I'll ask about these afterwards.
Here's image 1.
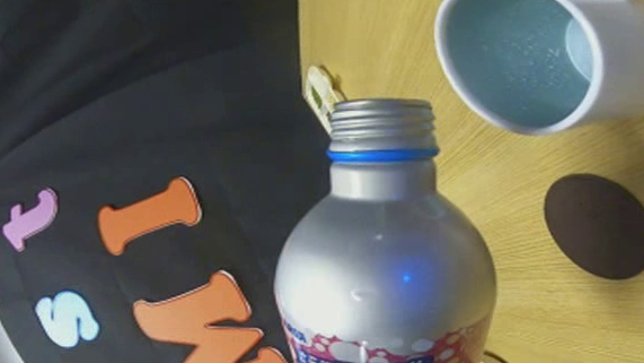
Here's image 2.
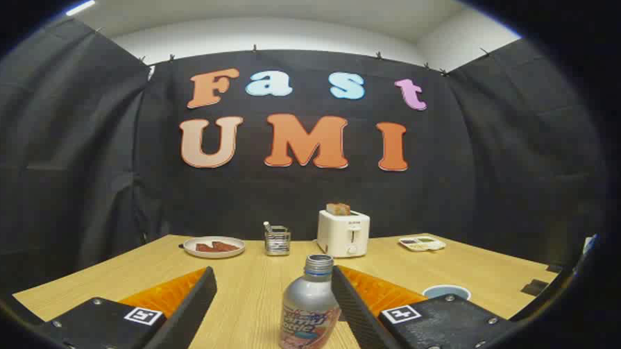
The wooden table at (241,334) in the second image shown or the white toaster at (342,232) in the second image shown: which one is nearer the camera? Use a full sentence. The wooden table at (241,334) in the second image shown and the white toaster at (342,232) in the second image shown differ in depth, and the closer of them is the wooden table.
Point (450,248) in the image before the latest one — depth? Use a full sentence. Relative to the camera, point (450,248) in the image before the latest one sits at a depth of 8.6 centimetres.
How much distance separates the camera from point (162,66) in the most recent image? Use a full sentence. Relative to the camera, point (162,66) in the most recent image sits at a depth of 82.1 centimetres.
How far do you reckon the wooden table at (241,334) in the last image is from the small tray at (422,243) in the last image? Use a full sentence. The real-world distance between the wooden table at (241,334) in the last image and the small tray at (422,243) in the last image is approximately 70.3 centimetres.
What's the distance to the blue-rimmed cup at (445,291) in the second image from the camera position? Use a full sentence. In camera coordinates, the blue-rimmed cup at (445,291) in the second image has a depth of 34.4 centimetres.
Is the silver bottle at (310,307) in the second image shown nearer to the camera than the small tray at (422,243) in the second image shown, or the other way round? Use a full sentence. From the camera's viewpoint, the closer of the small tray at (422,243) in the second image shown and the silver bottle at (310,307) in the second image shown is the silver bottle.
